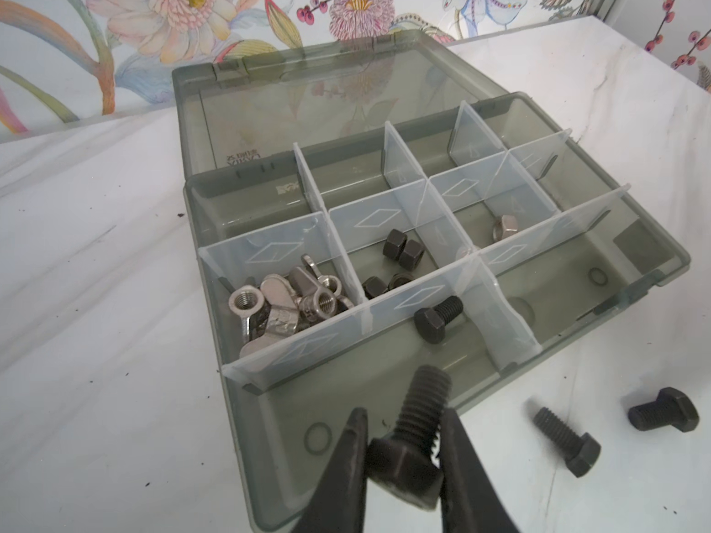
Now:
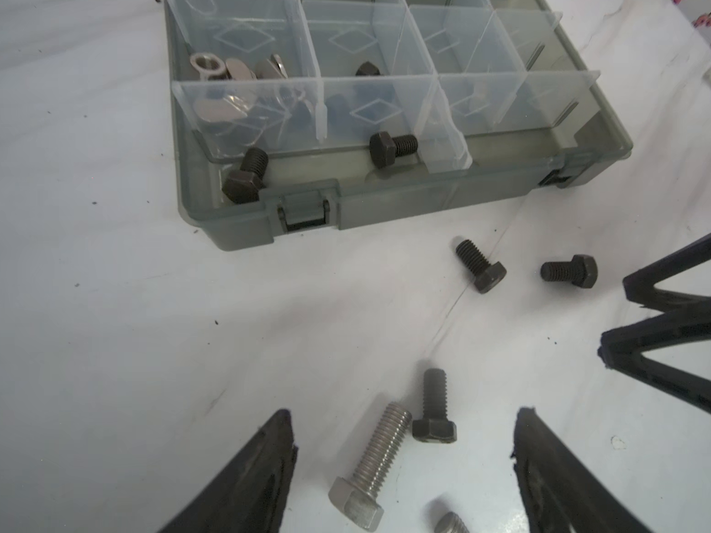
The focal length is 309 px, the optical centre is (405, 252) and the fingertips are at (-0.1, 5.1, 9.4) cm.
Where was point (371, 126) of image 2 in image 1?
[414, 306]
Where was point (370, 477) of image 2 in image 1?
out of view
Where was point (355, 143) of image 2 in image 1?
[399, 320]
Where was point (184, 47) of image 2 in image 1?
[219, 283]
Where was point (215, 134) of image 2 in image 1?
[263, 371]
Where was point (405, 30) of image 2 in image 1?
[427, 195]
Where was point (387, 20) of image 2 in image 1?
[409, 194]
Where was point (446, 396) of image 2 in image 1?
out of view
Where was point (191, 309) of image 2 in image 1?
out of view
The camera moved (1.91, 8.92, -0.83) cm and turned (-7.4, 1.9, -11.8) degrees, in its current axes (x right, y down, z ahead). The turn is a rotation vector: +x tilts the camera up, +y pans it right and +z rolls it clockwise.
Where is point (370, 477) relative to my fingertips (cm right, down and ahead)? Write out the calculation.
In image 1: out of view, so can't triangulate
Depth ≈ 14.5 cm
Right of the camera ≈ -1.6 cm
Down from the camera ≈ 9.9 cm
From the fingertips = (right, down, depth) - fingertips = (-1.6, 9.9, 14.5) - (-0.1, 5.1, 9.4) = (-1.5, 4.8, 5.1) cm
Between the fingers? no
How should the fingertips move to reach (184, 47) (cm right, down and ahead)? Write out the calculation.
In image 1: (219, 283)
Lens distortion: small, but non-square pixels can throw off triangulation
Depth ≈ 18.3 cm
Right of the camera ≈ -13.1 cm
Down from the camera ≈ -11.4 cm
From the fingertips = (right, down, depth) - fingertips = (-13.1, -11.4, 18.3) - (-0.1, 5.1, 9.4) = (-13.0, -16.5, 8.9) cm
Between the fingers? no
